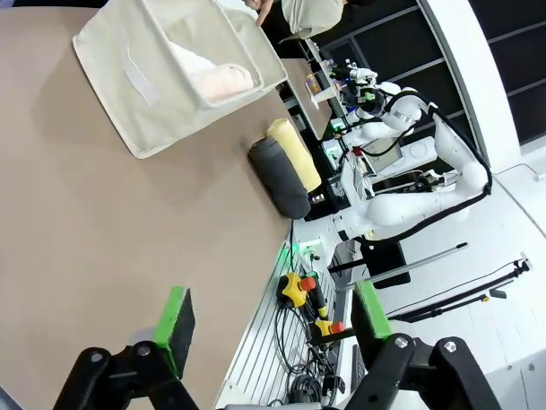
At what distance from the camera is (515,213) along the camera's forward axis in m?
2.857

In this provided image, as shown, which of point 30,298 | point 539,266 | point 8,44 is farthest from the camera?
point 539,266

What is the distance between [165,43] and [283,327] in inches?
29.47

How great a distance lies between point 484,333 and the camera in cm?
203.7

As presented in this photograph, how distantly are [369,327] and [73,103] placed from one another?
1.338 feet

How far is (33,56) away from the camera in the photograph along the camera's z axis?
29.6 centimetres

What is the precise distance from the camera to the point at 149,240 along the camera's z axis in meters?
0.389

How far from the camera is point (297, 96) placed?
1.979 metres

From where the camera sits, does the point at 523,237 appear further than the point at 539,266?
Yes

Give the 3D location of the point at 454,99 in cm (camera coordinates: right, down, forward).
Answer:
(255.1, -148.8, 393.3)

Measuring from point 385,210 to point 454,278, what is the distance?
2.313m

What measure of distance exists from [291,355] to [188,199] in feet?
1.914

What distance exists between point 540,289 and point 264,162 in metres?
2.657

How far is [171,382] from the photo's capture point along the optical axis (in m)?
0.082

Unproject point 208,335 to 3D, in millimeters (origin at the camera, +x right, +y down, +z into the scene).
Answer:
(-87, 177, 413)

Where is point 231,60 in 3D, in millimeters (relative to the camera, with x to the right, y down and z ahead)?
(-80, -284, 595)

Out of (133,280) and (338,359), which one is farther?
(338,359)

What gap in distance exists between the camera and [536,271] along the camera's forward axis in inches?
83.54

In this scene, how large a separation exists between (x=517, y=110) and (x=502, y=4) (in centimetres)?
148.6

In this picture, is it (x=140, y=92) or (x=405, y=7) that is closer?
(x=140, y=92)

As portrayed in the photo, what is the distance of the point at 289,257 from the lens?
42.10 inches

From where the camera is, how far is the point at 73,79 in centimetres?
35.3

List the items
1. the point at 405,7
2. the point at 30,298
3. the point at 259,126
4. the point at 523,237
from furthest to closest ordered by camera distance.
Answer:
1. the point at 405,7
2. the point at 523,237
3. the point at 259,126
4. the point at 30,298
